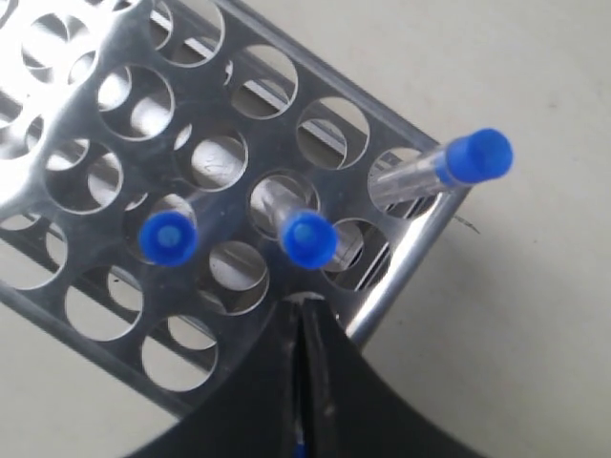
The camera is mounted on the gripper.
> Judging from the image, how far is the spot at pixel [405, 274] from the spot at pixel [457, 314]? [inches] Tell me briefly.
Around 4.3 in.
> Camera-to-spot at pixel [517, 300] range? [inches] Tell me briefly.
That's 9.3 in.
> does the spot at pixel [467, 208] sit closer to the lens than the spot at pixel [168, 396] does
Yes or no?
No.
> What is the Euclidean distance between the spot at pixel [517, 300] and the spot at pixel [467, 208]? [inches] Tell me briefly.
Best guess: 2.0 in.
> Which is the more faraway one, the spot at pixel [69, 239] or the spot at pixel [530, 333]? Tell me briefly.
Farther: the spot at pixel [530, 333]
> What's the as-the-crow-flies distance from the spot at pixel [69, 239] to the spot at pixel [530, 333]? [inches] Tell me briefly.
Roughly 8.4 in in a straight line.
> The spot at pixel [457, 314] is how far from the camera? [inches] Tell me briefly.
9.2 in, roughly.
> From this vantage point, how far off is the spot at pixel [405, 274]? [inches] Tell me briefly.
Somewhere near 5.6 in.
